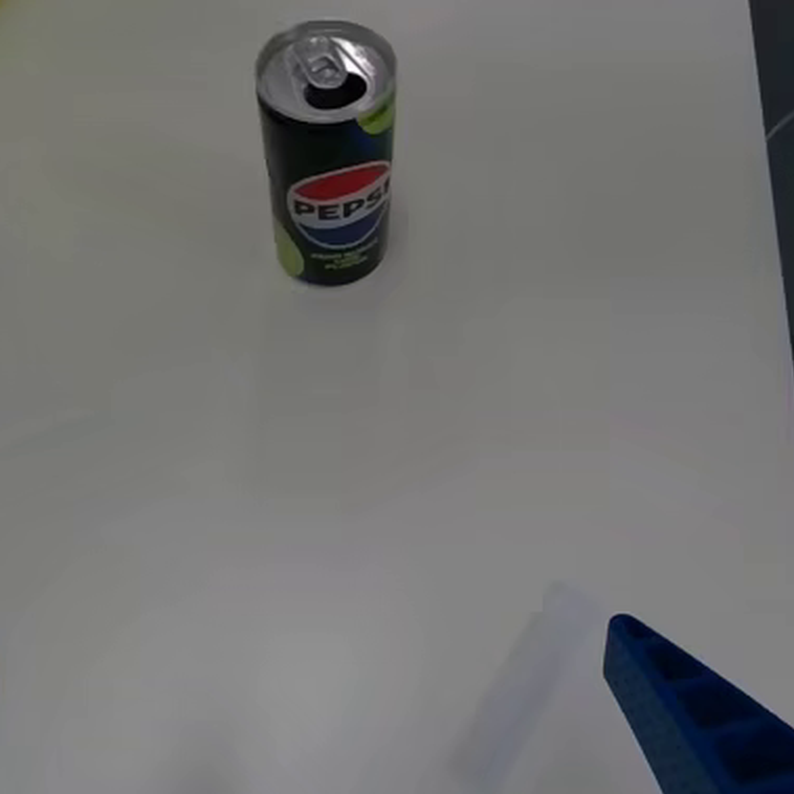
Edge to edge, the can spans 4.8 centimeters.
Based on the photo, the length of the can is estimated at 11.1 centimeters.
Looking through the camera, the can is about 29.2 centimeters away.
